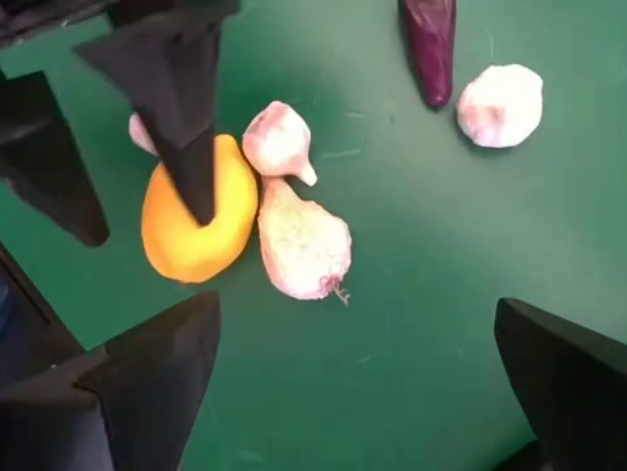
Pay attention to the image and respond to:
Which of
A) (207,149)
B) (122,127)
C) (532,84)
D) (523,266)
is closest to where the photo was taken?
(207,149)

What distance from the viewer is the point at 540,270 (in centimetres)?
19.5

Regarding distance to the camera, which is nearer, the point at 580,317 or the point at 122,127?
the point at 580,317

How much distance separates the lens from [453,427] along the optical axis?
20.7 centimetres

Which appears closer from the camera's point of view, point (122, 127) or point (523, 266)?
point (523, 266)

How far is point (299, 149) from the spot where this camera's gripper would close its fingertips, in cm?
10.4

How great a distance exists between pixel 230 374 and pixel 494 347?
13.6 centimetres

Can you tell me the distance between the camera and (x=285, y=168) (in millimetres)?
195

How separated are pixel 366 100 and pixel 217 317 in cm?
14.3

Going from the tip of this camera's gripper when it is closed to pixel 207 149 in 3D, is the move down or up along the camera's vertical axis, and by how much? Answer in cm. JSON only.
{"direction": "up", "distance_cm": 5.0}

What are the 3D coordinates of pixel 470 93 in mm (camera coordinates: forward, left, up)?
(184, -69, 62)

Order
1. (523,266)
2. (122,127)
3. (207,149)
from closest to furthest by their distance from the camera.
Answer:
(207,149)
(523,266)
(122,127)

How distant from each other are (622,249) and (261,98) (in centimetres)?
18.5

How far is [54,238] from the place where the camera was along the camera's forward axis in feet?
0.813

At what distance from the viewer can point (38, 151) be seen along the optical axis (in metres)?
0.168

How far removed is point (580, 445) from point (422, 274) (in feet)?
0.432

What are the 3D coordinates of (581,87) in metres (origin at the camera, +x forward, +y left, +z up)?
(0.187, -0.121, 0.067)

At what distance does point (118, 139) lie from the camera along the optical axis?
23.5 centimetres

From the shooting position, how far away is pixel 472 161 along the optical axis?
19.9 centimetres

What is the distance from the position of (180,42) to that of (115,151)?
0.436 ft

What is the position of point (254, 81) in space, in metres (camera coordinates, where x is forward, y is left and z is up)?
(0.218, 0.030, 0.079)

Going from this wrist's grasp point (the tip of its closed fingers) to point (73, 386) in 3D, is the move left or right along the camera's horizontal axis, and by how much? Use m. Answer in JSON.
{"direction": "left", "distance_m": 0.047}

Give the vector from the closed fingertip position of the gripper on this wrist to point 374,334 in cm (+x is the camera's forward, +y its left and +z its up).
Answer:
(10.4, -1.7, -3.0)

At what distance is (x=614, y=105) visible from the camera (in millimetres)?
185

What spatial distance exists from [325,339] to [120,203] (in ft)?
0.443

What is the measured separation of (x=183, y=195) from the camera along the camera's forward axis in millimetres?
161

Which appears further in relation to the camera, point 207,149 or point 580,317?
point 580,317
